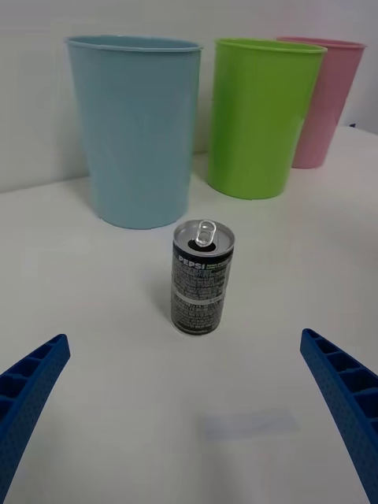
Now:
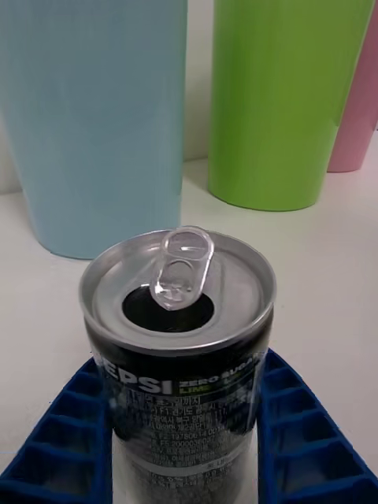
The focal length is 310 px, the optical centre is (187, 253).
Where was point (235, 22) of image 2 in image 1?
[228, 77]
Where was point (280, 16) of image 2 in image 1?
[255, 79]
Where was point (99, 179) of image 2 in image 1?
[146, 182]
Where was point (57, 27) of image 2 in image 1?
[133, 107]
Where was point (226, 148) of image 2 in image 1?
[220, 155]
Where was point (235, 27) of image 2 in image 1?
[228, 80]
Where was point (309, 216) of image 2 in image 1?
[275, 202]
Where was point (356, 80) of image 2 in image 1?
[315, 103]
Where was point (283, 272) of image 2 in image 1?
[252, 239]
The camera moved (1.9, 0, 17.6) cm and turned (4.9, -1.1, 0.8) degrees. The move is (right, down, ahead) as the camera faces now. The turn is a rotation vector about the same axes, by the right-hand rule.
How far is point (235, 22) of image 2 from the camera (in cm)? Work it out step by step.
Match in image 1: (228, 77)
Lens distortion: small
With the camera's turn undone = (228, 77) rotated by (-4.9, 1.1, -0.8) degrees = (230, 110)
Parallax in y = 110 - 22 = 88 px
Pixels from centre = 110 - 253 = -143 px
Depth = (focal length × move down - pixels from centre × move ahead) / parallax = (310 × 0 - (-143) × 17.6) / 88 = (0 - (-2516.8)) / 88 = 2516.8 / 88 = 28.6 cm
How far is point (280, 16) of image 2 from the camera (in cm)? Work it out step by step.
Match in image 1: (255, 79)
Lens distortion: small
With the camera's turn undone = (255, 79) rotated by (-4.9, 1.1, -0.8) degrees = (256, 111)
Parallax in y = 111 - 16 = 95 px
Pixels from centre = 111 - 253 = -142 px
Depth = (focal length × move down - pixels from centre × move ahead) / parallax = (310 × 0 - (-142) × 17.6) / 95 = (0 - (-2499.2)) / 95 = 2499.2 / 95 = 26.3 cm
